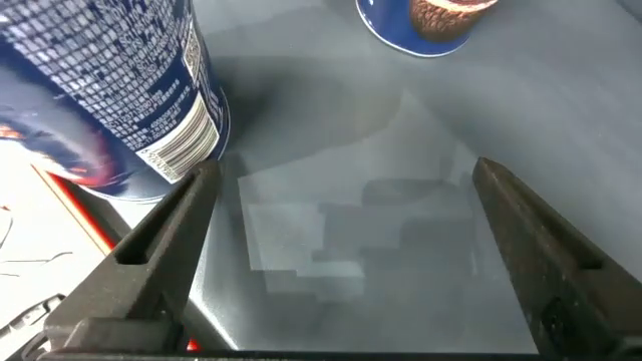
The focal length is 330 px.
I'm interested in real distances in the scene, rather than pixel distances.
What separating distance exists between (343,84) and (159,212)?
4.10 inches

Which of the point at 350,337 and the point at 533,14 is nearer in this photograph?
the point at 350,337

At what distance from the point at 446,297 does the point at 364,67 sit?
0.113 m

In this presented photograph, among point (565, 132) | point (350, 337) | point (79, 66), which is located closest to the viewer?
point (79, 66)

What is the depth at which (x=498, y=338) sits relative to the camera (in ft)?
0.463

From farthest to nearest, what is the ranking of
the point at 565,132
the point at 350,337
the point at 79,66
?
the point at 565,132 → the point at 350,337 → the point at 79,66

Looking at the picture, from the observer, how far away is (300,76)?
0.156 meters

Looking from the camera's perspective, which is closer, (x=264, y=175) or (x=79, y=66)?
(x=79, y=66)

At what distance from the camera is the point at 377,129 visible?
0.156 meters

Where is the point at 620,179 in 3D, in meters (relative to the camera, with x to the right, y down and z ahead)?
(0.161, 0.001, 0.175)

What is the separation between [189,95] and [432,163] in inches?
4.42

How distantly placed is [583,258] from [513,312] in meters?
0.085

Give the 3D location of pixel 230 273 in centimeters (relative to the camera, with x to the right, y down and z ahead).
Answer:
(-3.5, 3.7, 12.9)

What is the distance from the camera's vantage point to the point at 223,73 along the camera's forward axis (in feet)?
0.492

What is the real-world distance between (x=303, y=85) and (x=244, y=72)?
2.8 centimetres

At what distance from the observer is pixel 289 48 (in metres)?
0.159

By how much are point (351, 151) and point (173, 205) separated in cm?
8.2

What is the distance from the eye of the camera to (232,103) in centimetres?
14.6

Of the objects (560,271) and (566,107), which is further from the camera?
(566,107)

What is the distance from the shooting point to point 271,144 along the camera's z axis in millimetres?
145

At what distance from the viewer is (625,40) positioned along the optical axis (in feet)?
0.660

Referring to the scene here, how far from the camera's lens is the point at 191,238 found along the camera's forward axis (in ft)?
0.309

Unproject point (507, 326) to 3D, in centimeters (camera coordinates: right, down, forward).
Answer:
(8.2, 6.5, 14.3)
